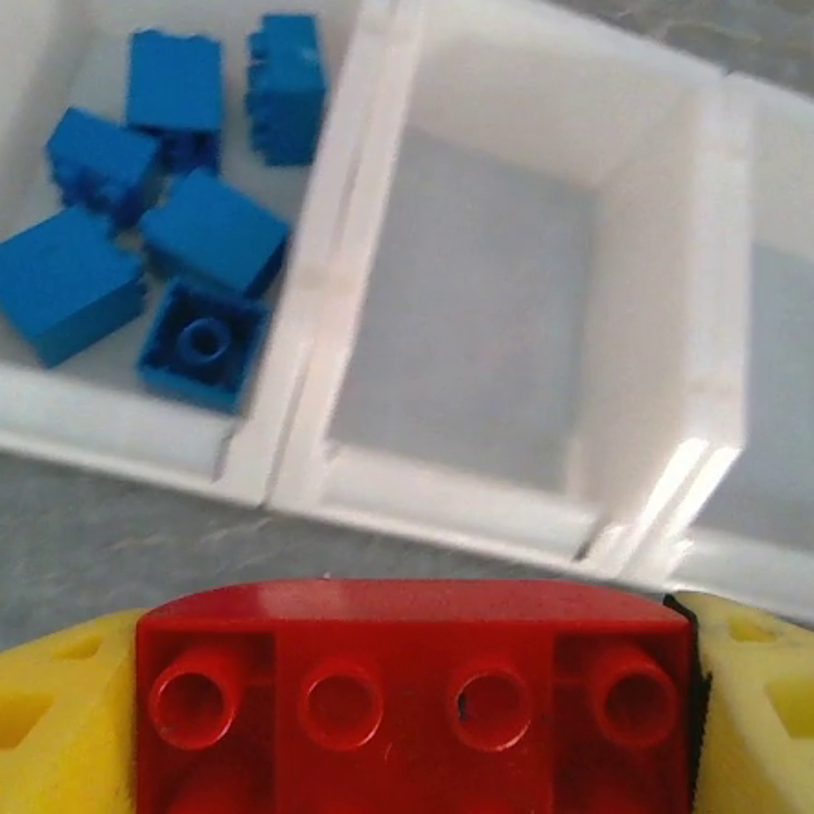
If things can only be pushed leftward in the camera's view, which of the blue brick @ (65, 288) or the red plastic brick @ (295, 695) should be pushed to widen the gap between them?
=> the blue brick
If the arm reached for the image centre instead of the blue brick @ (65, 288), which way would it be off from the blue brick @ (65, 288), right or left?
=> right
